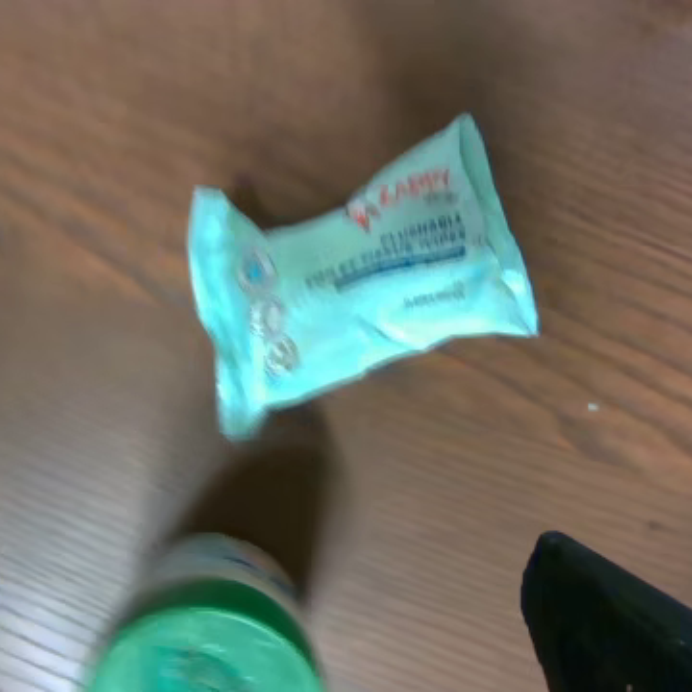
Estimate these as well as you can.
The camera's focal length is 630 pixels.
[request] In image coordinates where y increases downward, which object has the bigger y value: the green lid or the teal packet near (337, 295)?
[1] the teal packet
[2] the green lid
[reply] 2
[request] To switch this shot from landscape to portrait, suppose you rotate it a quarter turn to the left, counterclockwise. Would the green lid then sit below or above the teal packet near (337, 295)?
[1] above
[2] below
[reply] 2
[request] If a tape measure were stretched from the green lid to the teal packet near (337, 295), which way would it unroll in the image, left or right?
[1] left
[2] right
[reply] 2
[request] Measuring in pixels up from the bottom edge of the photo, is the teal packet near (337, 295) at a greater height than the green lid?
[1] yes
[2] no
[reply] 1
